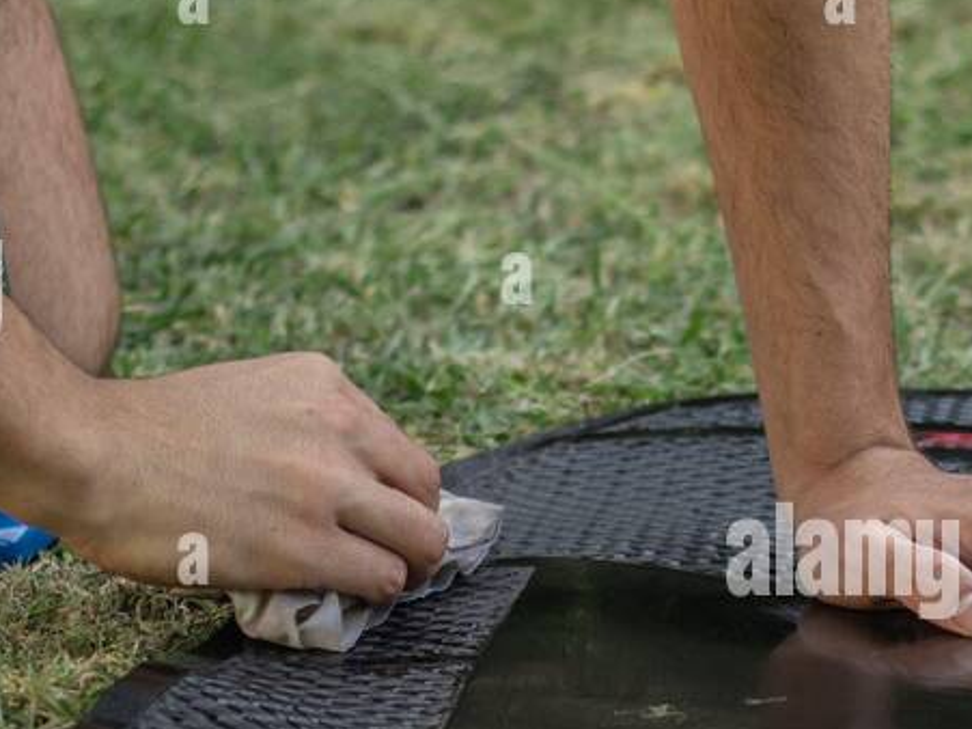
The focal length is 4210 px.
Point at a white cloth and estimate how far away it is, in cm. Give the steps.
Location: (356, 611)
Edges: (253, 637), (498, 527)
Span in the image = sqrt((498 - 253)^2 + (637 - 527)^2) = 269 px
Physical span: about 9.5 cm
Depth = focal length * physical span / span in the image = 4210 * 9.5 / 269 = 148.7 cm
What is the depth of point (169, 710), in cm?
143.8
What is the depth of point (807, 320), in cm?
153.8
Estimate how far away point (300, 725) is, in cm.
143.7
